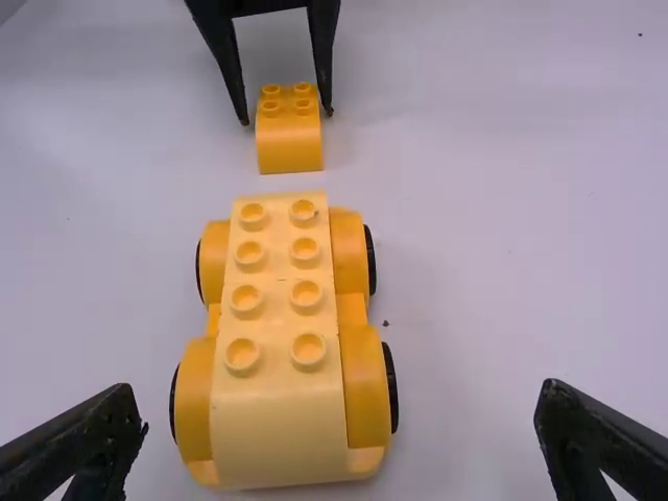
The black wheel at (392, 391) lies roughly 2.1 cm from the fingertips.
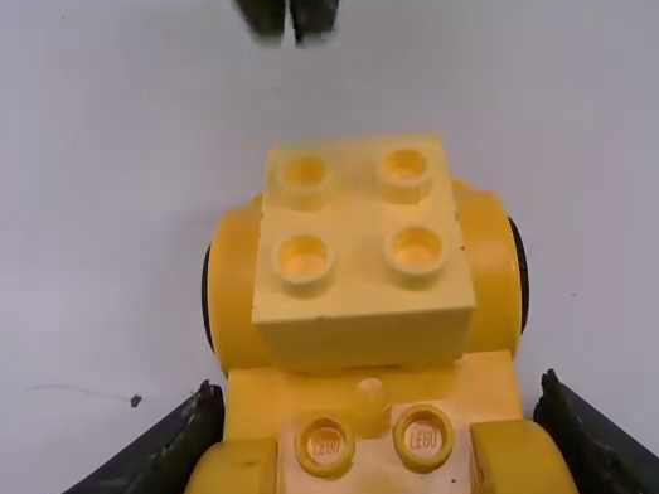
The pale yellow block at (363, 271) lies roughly 3.6 cm from the fingertips.
